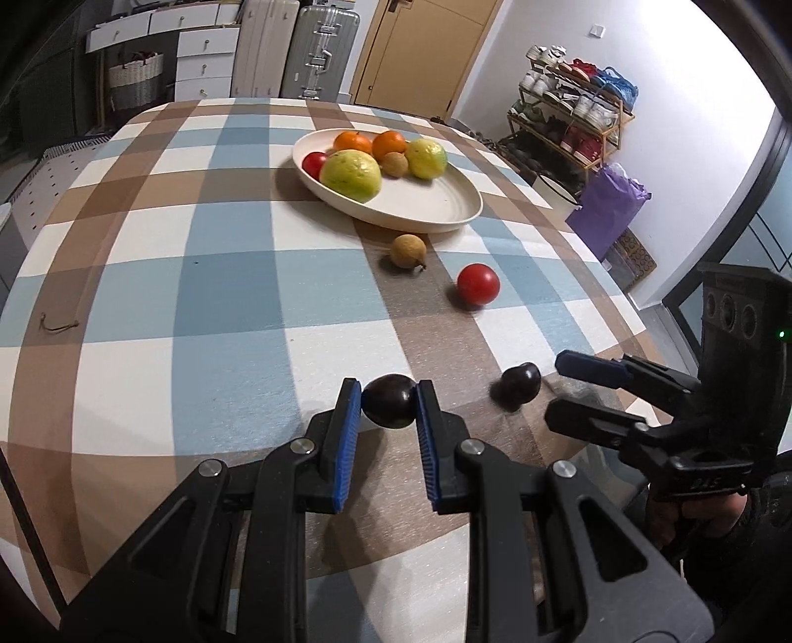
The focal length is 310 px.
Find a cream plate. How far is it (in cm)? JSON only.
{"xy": [408, 204], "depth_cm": 28.3}
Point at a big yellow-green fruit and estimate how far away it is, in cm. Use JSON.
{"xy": [350, 172], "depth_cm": 21.0}
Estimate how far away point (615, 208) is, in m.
1.038
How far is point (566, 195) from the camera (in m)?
1.210
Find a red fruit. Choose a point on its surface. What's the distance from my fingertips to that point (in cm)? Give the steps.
Where the fingertips would meet: at (387, 388), depth ≈ 13.1 cm
Red fruit: at (476, 282), depth ≈ 20.6 cm
Ahead = object depth - fingertip depth = 20.6 - 13.1 = 7.5 cm
Right of the fingertips ≈ 6.2 cm
Down from the fingertips ≈ -5.3 cm
Total distance = √(ahead² + right² + down²) = √(7.5² + 6.2² + (-5.3)²) = 11.1 cm
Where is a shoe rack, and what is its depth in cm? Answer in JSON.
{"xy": [568, 81], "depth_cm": 109.8}
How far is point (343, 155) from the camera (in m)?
0.212
